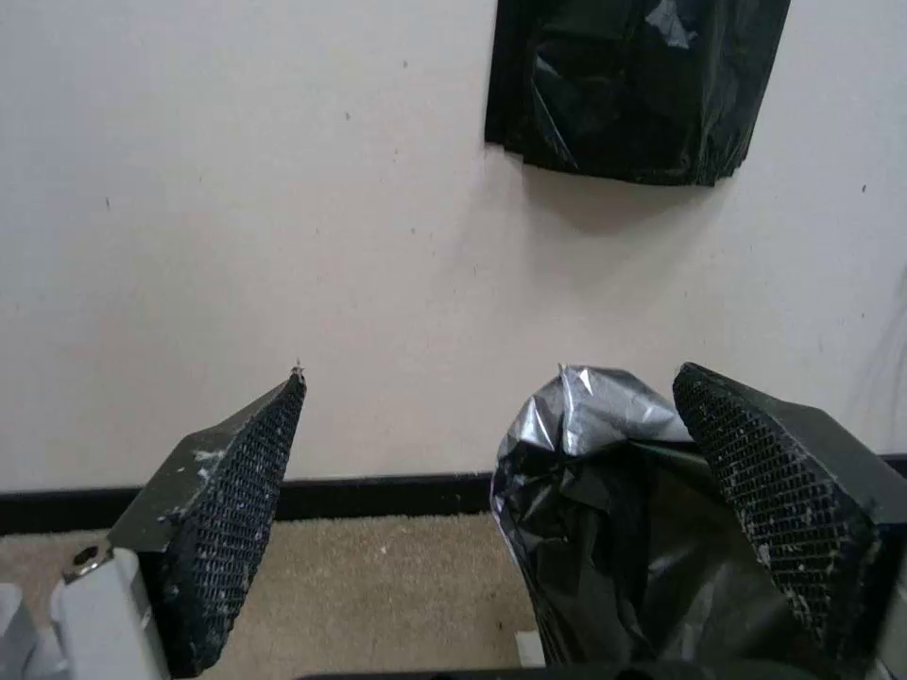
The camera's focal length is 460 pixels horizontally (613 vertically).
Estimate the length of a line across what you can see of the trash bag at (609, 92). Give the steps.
Actual span ≈ 30.5 cm
Edge pixels: (488, 92), (763, 92)
Apparent span = 763 - 488 = 275 px
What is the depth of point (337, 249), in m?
0.55
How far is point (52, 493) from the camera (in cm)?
61.4
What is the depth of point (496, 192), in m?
0.54
